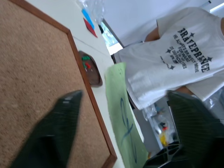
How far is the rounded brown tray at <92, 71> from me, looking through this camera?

33.9 centimetres.

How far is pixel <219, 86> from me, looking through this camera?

75.6 centimetres.

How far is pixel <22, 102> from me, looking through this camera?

13.9 centimetres.

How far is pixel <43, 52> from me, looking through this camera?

20.0 centimetres.

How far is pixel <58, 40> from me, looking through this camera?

24.9 centimetres.

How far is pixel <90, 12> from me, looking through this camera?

50.7 centimetres.

